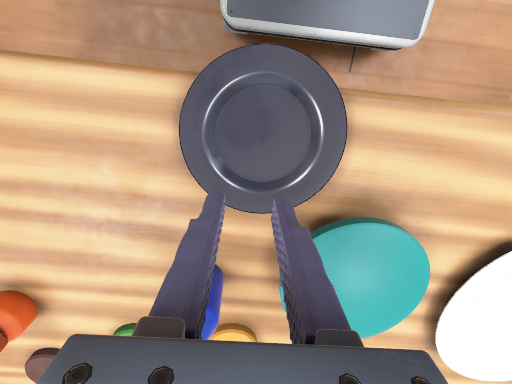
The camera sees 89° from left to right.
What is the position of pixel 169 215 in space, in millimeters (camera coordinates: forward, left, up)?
(311, 104, -28)

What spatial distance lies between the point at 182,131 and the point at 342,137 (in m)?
0.162

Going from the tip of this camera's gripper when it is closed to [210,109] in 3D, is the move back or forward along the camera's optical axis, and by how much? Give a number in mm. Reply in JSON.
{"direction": "forward", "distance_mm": 86}

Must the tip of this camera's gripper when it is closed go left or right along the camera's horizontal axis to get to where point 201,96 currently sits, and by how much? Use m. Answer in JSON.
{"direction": "left", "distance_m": 0.047}

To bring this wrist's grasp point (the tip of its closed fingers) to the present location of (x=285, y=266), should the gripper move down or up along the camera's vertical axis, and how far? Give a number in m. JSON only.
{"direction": "down", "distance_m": 0.022}

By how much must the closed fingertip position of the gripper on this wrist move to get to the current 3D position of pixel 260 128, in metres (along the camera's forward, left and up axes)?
(0.102, -0.009, 0.075)

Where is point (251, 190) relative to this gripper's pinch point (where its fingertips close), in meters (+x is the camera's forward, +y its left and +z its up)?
(0.120, 0.000, 0.011)

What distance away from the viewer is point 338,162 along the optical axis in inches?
10.81

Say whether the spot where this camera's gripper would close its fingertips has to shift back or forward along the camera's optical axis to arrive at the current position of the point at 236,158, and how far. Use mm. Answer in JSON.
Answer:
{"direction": "forward", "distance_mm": 113}

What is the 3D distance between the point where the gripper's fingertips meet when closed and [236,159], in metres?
0.123

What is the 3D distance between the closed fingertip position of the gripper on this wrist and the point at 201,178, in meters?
0.125

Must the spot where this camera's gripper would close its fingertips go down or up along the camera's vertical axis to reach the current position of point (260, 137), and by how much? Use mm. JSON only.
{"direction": "up", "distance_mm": 67}

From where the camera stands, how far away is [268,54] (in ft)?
0.769

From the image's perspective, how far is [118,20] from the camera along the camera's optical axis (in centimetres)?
85.6

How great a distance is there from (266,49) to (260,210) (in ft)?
0.529

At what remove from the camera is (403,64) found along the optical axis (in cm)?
92.9

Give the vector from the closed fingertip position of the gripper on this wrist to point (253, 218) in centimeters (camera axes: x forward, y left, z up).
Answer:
(14.8, -0.2, -2.3)

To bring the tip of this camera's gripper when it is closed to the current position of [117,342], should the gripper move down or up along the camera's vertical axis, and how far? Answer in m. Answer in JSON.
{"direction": "down", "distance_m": 0.022}

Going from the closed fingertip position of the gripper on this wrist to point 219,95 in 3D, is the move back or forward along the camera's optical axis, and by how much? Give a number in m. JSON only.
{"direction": "forward", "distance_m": 0.081}

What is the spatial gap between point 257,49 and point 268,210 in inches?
6.37
